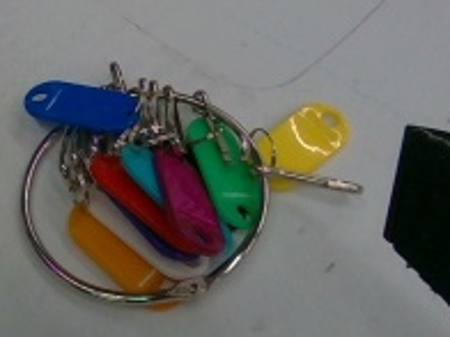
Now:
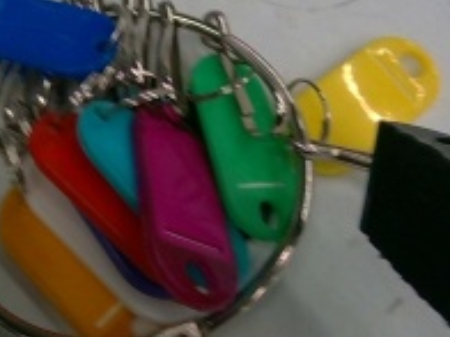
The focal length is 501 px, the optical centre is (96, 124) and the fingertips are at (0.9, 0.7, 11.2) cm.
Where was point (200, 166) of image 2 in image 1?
[197, 182]
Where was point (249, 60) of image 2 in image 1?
[223, 119]
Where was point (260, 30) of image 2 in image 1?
[230, 102]
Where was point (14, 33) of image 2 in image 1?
[72, 108]
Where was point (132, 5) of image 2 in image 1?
[146, 89]
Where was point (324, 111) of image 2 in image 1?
[274, 149]
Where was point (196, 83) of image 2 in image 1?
[191, 134]
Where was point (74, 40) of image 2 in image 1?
[112, 110]
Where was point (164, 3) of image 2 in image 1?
[166, 87]
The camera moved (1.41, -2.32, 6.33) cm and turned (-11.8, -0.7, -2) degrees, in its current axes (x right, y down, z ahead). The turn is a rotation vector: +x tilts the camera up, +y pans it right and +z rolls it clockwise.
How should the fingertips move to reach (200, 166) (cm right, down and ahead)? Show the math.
Same point in image 1: (197, 182)
Lens distortion: small
Without the rotation = (197, 182) rotated by (11.8, 0.7, 2) degrees = (203, 82)
Shift in y = 82 − 166 = -84 px
Pixels from centre = 82 − 124 = -42 px
Depth = (focal length × move down − pixels from centre × move ahead) / shift = (501 × (-2.32) − (-42) × 6.33) / (-84) = (-1162.32 − (-265.86)) / (-84) = -896.46 / (-84) = 10.7 cm
Right of the camera = (x − centre x) × depth / focal length = (200 − 96) × 10.7 / 501 = 2.2 cm
Down from the camera = (y − centre y) × depth / focal length = (166 − 124) × 10.7 / 501 = 0.9 cm
Offset = (right, down, depth) − fingertips = (2.2, 0.9, 10.7) − (0.9, 0.7, 11.2) = (1.3, 0.2, -0.5) cm
If I closed now, would that point be between the fingertips? yes
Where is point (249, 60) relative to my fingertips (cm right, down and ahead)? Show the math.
Same point in image 1: (223, 119)
Lens distortion: small
Without the rotation = (223, 119) rotated by (11.8, 0.7, 2) degrees = (234, 19)
Shift in y = 19 − 60 = -41 px
Pixels from centre = 19 − 124 = -105 px
Depth = (focal length × move down − pixels from centre × move ahead) / shift = (501 × (-2.32) − (-105) × 6.33) / (-41) = (-1162.32 − (-664.65)) / (-41) = -497.67 / (-41) = 12.1 cm
Right of the camera = (x − centre x) × depth / focal length = (249 − 96) × 12.1 / 501 = 3.7 cm
Down from the camera = (y − centre y) × depth / focal length = (60 − 124) × 12.1 / 501 = -1.5 cm
Offset = (right, down, depth) − fingertips = (3.7, -1.5, 12.1) − (0.9, 0.7, 11.2) = (2.8, -2.2, 0.9) cm
If I closed now, would that point be between the fingertips? no
